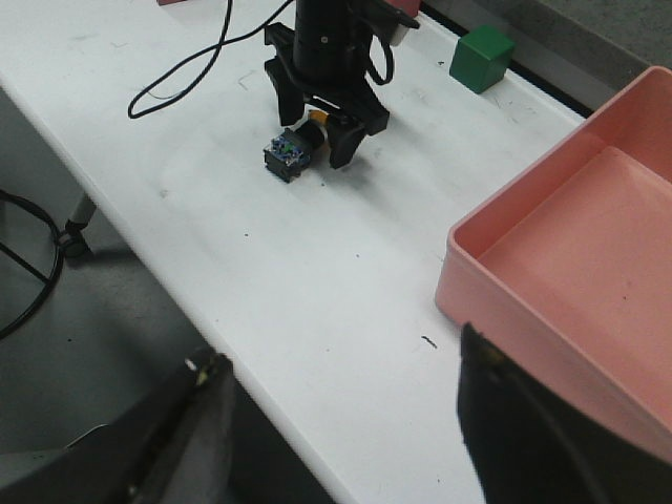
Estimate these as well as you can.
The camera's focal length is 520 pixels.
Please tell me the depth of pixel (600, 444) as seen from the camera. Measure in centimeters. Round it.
7
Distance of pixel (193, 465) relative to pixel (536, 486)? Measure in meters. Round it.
0.06
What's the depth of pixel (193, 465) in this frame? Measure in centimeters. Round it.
9
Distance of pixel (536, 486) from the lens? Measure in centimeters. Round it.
8
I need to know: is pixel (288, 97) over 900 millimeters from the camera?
No
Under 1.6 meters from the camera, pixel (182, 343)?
Yes
